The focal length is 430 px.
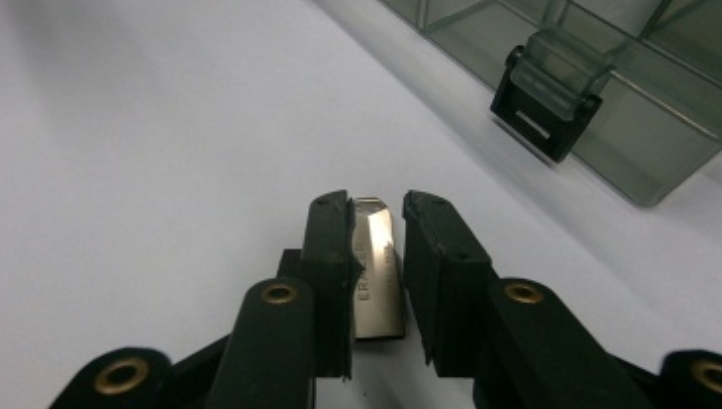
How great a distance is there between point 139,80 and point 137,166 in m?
0.040

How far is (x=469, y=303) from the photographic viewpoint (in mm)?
68

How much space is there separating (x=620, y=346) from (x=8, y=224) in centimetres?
16.5

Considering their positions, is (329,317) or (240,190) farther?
(240,190)

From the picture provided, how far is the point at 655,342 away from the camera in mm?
103

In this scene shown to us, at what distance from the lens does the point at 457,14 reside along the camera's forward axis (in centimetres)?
13.9

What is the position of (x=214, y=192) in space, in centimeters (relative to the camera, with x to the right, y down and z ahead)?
(-4.3, -0.4, 12.5)

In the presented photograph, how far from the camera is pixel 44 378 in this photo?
9.7 cm

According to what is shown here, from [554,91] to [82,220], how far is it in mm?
134

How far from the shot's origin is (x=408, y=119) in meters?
0.140

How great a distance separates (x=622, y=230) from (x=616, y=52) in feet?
0.157

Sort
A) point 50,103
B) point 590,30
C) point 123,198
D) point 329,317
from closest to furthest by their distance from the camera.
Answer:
point 329,317, point 590,30, point 123,198, point 50,103

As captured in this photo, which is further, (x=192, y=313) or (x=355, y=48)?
(x=355, y=48)

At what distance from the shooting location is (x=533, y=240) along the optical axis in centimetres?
11.7

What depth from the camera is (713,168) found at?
131 millimetres

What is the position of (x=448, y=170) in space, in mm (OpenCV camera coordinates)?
(26, -10, 129)

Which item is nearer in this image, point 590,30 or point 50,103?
point 590,30

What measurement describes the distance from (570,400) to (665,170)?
8.8 centimetres

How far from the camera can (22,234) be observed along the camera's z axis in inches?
4.60

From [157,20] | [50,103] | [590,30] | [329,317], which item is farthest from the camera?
[157,20]

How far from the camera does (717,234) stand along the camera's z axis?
0.119 m

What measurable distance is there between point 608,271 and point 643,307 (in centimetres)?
1.1

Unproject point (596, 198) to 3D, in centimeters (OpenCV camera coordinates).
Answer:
(6.7, -0.2, 12.5)
